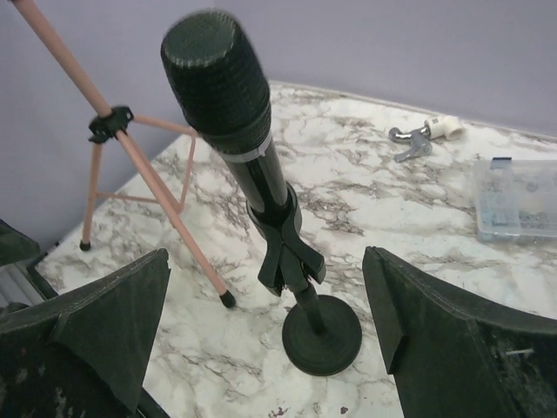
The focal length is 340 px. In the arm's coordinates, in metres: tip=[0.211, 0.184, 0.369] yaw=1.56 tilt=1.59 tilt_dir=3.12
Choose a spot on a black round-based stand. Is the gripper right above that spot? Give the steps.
Black round-based stand: pixel (324, 353)
Going straight down, the gripper lands at: (345, 417)
Error right in the picture ≈ -0.018 m
Error up in the picture ≈ 0.073 m
Picture right, in the arm's axes = (cos(yaw), sin(yaw)) = (cos(1.56), sin(1.56)) = (0.011, 1.000)
Picture up, in the arm's axes = (-sin(yaw), cos(yaw)) = (-1.000, 0.011)
Move = error right × picture right + error up × picture up = -0.018 × (0.011, 1.000) + 0.073 × (-1.000, 0.011) = (-0.073, -0.017) m
Goal = tip + move = (0.211, 0.184) + (-0.073, -0.017) = (0.138, 0.167) m
Length of the move = √((-0.073)² + (-0.017)²) = 0.075 m
Lined up (within 0.02 m)? 0.075 ≥ 0.02, so no
